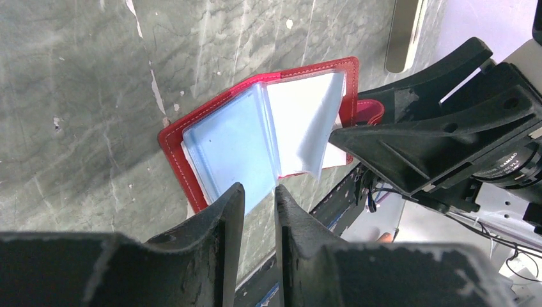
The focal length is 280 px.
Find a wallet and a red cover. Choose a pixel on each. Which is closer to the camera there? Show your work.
Wallet: at (249, 140), depth ≈ 20.0 cm
Red cover: at (170, 135), depth ≈ 16.2 cm
Depths: 16.2 < 20.0
Answer: red cover
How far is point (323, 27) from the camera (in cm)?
24.5
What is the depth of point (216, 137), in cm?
17.8
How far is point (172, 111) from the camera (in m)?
0.16
